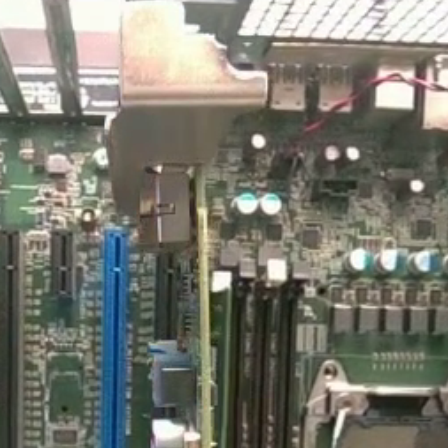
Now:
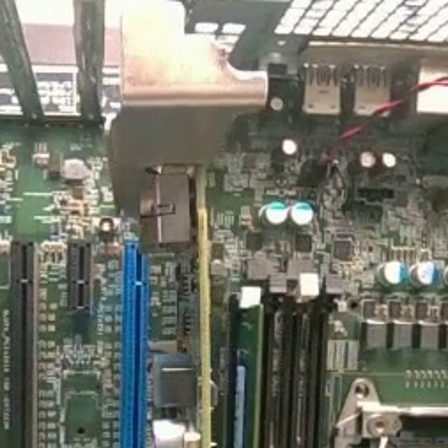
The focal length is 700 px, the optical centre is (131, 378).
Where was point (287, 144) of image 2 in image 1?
[256, 138]
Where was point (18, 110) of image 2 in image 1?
[5, 109]
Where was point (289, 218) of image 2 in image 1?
[259, 208]
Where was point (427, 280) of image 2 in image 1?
[391, 267]
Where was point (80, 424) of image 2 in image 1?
[63, 402]
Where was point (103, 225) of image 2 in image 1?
[85, 216]
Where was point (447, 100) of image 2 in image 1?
[403, 96]
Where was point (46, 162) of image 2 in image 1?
[32, 157]
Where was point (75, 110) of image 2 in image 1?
[59, 109]
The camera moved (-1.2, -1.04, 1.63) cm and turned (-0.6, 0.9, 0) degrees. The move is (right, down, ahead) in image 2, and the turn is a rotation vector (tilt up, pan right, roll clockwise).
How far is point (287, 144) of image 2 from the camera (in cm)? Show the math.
Match in image 1: (256, 138)
Lens distortion: small
Corrected for the turn = (256, 138) rotated by (0.6, -0.9, 0) degrees = (245, 130)
Disparity in x = 245 - 287 = -42 px
Pixels from centre = 245 - 131 = 114 px
Depth = (focal length × move right - pixels from centre × move ahead) / disparity = (700 × (-1.2) - 114 × 1.63) / (-42) = (-840 - 185.82) / (-42) = -1025.82 / (-42) = 24.4 cm
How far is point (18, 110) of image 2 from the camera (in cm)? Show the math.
Match in image 1: (5, 109)
Lens distortion: small
Corrected for the turn = (5, 109) rotated by (0.6, -0.9, 0) degrees = (-7, 100)
Disparity in x = -7 - 18 = -25 px
Pixels from centre = -7 - 131 = -138 px
Depth = (focal length × move right - pixels from centre × move ahead) / disparity = (700 × (-1.2) - (-138) × 1.63) / (-25) = (-840 - (-224.94)) / (-25) = -615.06 / (-25) = 24.6 cm
